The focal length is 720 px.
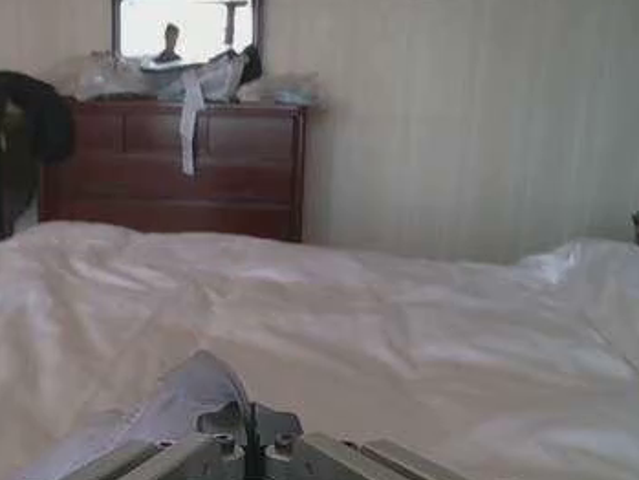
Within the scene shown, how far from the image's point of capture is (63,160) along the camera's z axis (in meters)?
3.00

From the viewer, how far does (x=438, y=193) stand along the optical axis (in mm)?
3530

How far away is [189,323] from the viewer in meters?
1.01

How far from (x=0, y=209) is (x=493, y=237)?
225.1 cm

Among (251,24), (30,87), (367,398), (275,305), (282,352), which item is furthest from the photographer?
(251,24)

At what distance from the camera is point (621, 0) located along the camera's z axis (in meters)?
3.35

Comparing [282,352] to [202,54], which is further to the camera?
[202,54]

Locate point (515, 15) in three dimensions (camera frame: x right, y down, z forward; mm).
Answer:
(854, -994, 3365)

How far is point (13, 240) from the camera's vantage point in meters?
1.39

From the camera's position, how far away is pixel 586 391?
2.816ft

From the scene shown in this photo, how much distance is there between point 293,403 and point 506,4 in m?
2.98

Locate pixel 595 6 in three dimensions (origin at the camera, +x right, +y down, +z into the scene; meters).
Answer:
(1.186, -1.016, 3.353)

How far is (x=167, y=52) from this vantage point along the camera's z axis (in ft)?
11.00

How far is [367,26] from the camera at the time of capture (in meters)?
3.38

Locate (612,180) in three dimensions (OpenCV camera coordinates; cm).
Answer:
(131.5, -26.8, 350.0)

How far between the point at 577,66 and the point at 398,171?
89.3 centimetres

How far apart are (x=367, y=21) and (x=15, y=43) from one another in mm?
1707

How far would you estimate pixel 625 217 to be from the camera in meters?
3.53

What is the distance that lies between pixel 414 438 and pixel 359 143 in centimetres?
284.8

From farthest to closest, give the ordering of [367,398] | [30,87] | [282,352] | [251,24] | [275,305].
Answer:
[251,24], [30,87], [275,305], [282,352], [367,398]

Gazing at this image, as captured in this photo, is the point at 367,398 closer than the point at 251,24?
Yes

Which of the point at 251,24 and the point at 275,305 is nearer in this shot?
the point at 275,305

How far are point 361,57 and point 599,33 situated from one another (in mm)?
1027
